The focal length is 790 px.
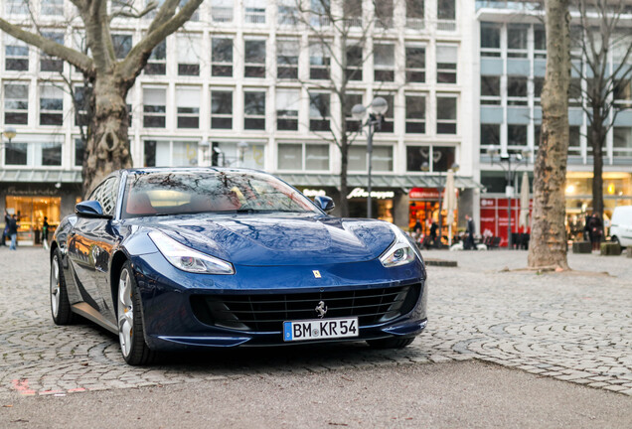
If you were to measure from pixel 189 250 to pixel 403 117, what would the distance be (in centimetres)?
4348

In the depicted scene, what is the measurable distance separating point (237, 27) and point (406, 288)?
4390cm

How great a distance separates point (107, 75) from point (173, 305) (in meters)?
12.8

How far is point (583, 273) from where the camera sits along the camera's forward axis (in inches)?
571

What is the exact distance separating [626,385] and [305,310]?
5.98ft

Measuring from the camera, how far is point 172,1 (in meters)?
16.9

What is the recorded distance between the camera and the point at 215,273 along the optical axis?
4582 mm

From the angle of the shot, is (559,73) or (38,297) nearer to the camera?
(38,297)

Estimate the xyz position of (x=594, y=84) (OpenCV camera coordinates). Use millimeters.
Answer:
(11715, -5450, 33406)

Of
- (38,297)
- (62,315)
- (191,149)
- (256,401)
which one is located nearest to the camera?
(256,401)

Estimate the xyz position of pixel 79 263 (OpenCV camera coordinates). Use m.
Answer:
(-1.87, 0.39, 6.31)

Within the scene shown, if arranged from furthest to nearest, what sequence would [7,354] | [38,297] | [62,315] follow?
[38,297] → [62,315] → [7,354]

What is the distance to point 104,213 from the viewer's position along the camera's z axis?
6.03m

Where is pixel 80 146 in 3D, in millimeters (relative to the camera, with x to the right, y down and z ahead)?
(-13702, -3969, 46344)

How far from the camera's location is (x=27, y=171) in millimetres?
44969

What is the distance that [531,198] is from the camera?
4738 cm

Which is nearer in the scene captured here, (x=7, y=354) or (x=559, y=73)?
(x=7, y=354)

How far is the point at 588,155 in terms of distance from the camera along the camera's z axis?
4897cm

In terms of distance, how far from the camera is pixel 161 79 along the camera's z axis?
46125 millimetres

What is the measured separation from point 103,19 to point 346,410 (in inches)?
563

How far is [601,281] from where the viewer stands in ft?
42.7

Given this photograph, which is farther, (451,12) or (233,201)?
(451,12)

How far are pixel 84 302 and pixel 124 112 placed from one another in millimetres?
11070
